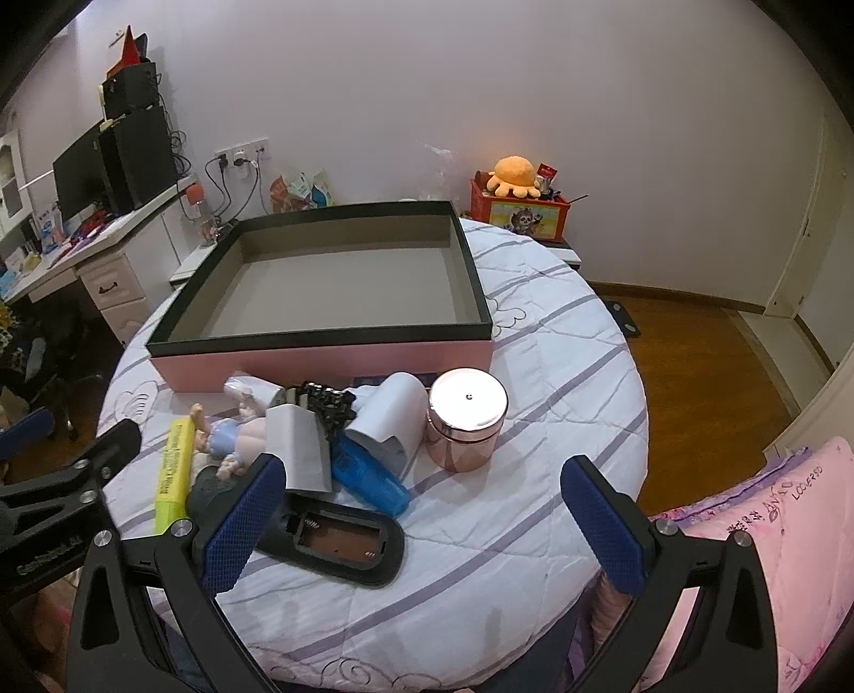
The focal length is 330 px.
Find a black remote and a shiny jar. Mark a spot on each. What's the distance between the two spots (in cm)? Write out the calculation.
Black remote: at (341, 539), depth ≈ 16.7 cm
Shiny jar: at (467, 419), depth ≈ 17.4 cm
Offset across the image ≈ 10.0 cm
Depth offset = 17.4 − 16.7 = 0.7 cm
Distance = √(offset across the image² + depth offset²) = √(10.0² + 0.7²) = 10.0 cm
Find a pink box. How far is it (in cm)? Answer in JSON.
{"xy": [325, 367], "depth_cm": 23.0}
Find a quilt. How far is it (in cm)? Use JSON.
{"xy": [534, 533], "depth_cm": 17.0}
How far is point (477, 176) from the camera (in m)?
1.061
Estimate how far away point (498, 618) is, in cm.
13.8
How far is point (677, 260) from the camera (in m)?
1.366
